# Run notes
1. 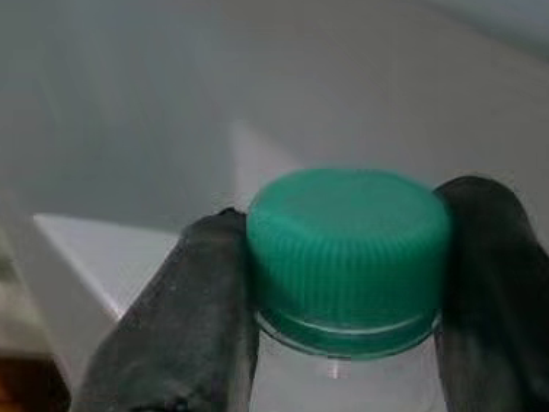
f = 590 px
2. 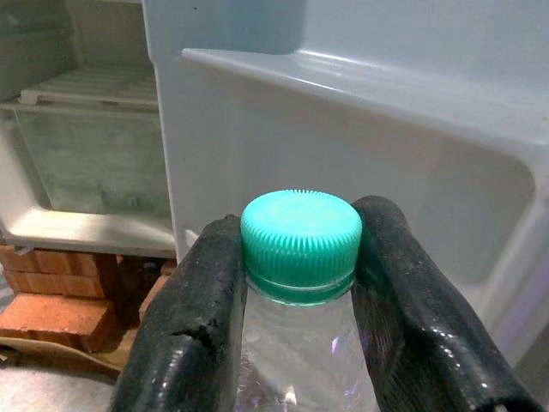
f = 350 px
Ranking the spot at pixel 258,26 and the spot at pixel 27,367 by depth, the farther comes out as the spot at pixel 27,367.
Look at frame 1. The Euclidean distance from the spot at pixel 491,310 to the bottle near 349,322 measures 1.9 cm.
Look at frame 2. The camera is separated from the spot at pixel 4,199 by 64.9 cm.
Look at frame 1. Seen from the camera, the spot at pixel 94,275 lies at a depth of 28.3 cm.
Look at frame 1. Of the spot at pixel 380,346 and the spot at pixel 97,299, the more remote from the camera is the spot at pixel 97,299.
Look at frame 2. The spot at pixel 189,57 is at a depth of 32.1 cm.
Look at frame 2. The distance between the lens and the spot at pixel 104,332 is 74.5 cm.
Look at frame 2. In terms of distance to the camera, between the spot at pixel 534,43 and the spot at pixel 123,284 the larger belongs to the spot at pixel 123,284.
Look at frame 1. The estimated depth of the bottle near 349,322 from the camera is 7.8 cm.
